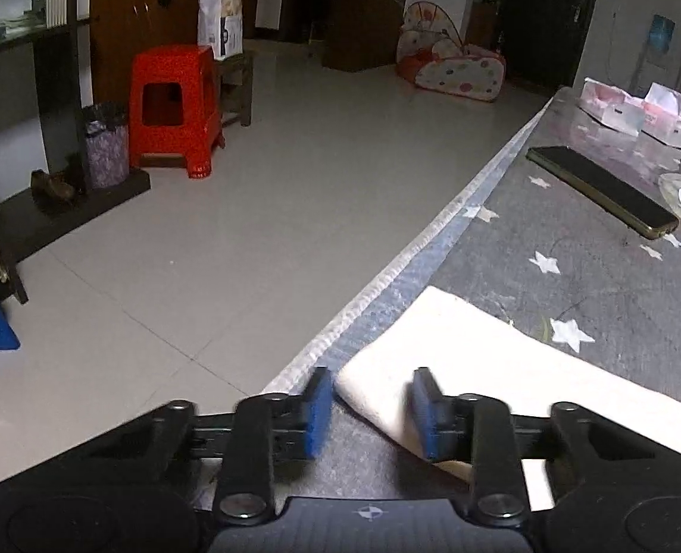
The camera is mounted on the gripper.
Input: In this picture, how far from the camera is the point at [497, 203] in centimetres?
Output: Close to 32 cm.
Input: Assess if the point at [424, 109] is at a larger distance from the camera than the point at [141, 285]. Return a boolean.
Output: true
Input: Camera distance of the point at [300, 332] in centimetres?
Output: Approximately 114 cm.
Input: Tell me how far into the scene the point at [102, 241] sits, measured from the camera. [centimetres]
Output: Depth: 135 cm.
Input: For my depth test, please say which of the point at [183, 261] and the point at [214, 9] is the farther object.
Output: The point at [214, 9] is the farther one.
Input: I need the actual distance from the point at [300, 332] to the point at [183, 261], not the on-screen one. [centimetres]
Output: The distance is about 46 cm.
